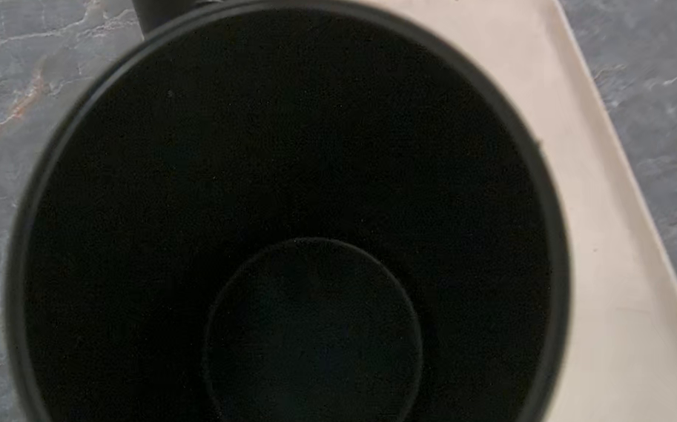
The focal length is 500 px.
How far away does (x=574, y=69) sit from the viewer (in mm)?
351

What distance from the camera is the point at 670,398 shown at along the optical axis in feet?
0.868

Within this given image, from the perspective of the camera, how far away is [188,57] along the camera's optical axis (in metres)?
0.084

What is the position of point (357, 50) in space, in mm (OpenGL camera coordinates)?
(2, 24, -87)

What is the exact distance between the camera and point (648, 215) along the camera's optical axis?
30.2 cm

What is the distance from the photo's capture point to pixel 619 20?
0.395 m

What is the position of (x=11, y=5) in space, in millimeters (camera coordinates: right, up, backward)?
(-213, 125, -315)

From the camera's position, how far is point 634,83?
0.369 m

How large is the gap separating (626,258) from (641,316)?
31 mm

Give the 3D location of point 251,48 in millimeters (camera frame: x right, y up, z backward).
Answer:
(-15, 25, -88)

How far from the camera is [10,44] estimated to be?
301mm

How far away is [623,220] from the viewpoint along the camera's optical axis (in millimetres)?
309

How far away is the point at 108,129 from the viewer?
8.0cm

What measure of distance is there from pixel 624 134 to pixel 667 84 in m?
0.056
